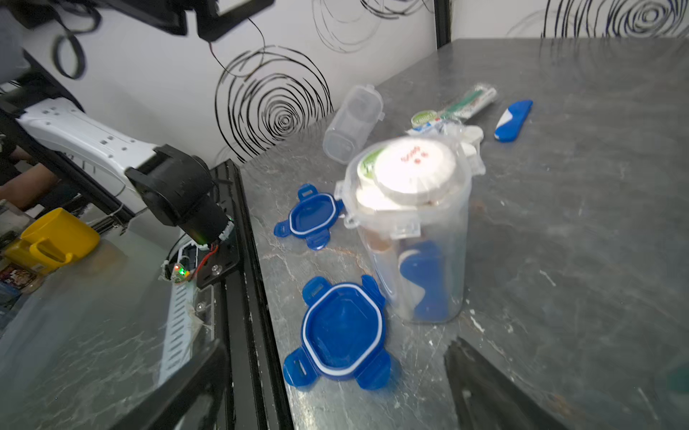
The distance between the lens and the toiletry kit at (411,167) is 13.2 centimetres.
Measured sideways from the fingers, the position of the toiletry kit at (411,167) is 3.9 centimetres to the right.
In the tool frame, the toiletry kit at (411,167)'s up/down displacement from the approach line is 5.0 centimetres up.
